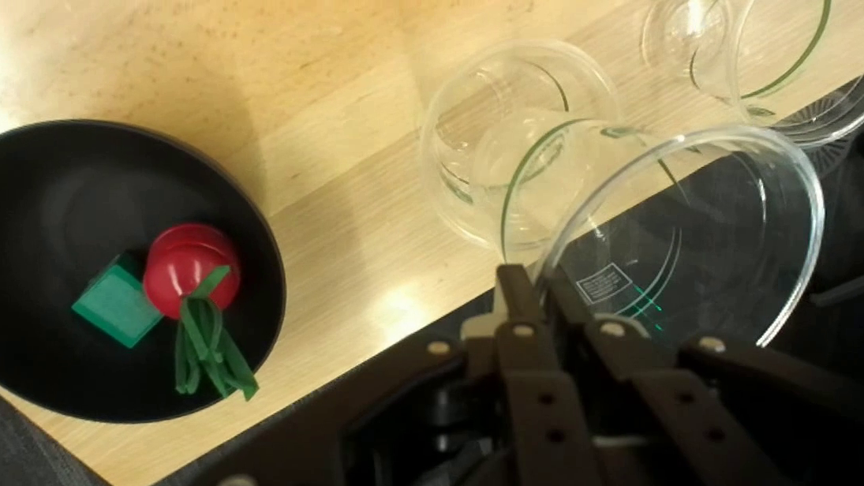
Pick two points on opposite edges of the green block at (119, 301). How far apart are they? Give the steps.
Actual size ~ 4.3 cm
Edges: (95, 277), (148, 330)
Apparent size = sqrt((148 - 95)**2 + (330 - 277)**2) = 75 px
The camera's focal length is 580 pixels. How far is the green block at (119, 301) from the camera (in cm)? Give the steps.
Distance from the camera = focal length * actual size / apparent size = 580 * 4.3 / 75 = 33.3 cm
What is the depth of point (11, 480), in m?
1.384
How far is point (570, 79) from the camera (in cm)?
36.4
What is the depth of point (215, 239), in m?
0.340
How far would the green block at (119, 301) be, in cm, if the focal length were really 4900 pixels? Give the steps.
Distance from the camera = focal length * actual size / apparent size = 4900 * 4.3 / 75 = 280.9 cm
